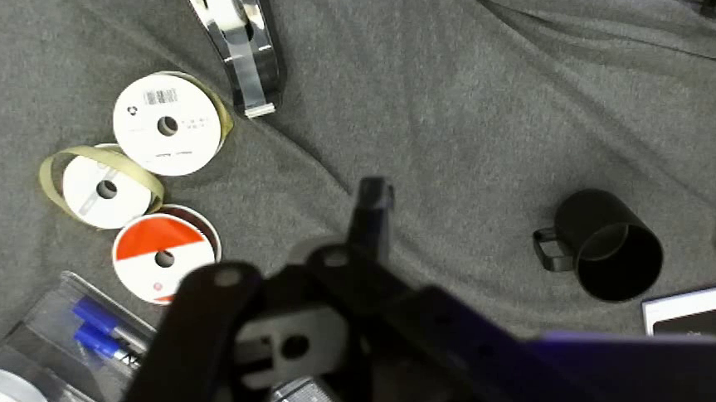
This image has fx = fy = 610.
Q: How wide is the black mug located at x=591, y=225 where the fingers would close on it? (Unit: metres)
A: Best guess: 0.118 m.
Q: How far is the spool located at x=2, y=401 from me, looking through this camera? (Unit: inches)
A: Looks like 23.2 in.
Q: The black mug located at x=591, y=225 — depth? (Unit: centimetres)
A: It's 58.0 cm away.
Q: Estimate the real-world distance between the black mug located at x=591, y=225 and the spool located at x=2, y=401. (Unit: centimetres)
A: Best guess: 59.3 cm.
